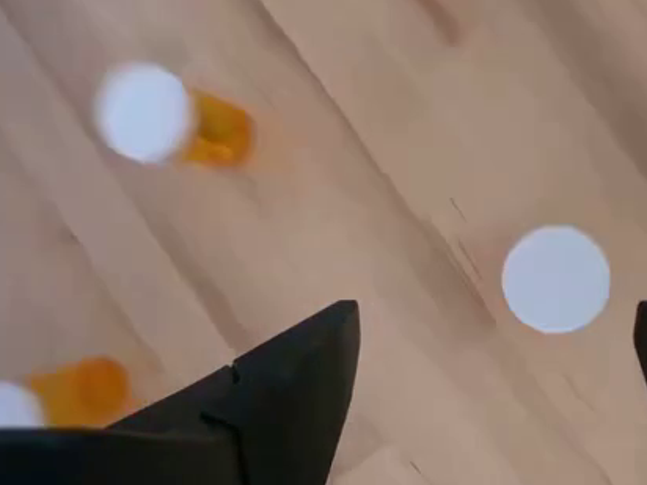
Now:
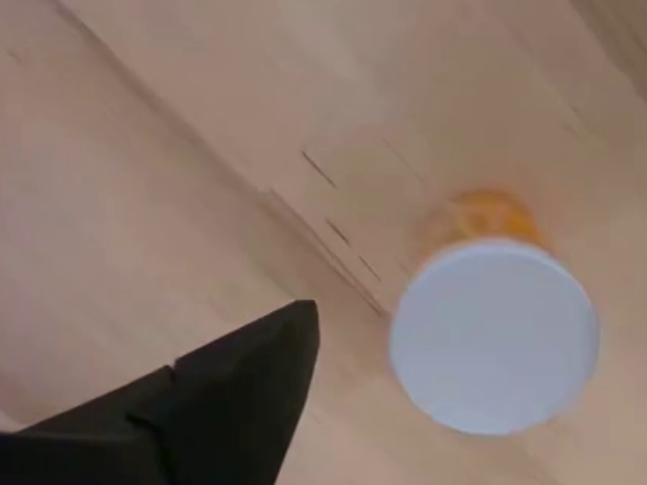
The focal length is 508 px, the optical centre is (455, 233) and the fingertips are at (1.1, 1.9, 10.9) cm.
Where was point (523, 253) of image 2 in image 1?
[573, 233]
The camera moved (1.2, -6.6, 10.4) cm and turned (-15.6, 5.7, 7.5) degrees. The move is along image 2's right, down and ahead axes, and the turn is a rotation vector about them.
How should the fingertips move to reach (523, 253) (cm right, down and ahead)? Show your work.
Match in image 1: (573, 233)
Lens distortion: small
Without the rotation = (573, 233) rotated by (15.6, -5.7, -7.5) degrees = (514, 80)
Shift in y = 80 − 253 = -173 px
Pixels from centre = 80 − 233 = -153 px
Depth = (focal length × move down − pixels from centre × move ahead) ÷ shift = (508 × (-6.6) − (-153) × 10.4) ÷ (-173) = (-3352.8 − (-1591.2)) ÷ (-173) = -1761.6 ÷ (-173) = 10.2 cm
Right of the camera = (x − centre x) × depth ÷ focal length = (523 − 455) × 10.2 ÷ 508 = 1.4 cm
Down from the camera = (y − centre y) × depth ÷ focal length = (253 − 233) × 10.2 ÷ 508 = 0.4 cm
Offset = (right, down, depth) − fingertips = (1.4, 0.4, 10.2) − (1.1, 1.9, 10.9) = (0.3, -1.5, -0.7) cm
Between the fingers? maybe
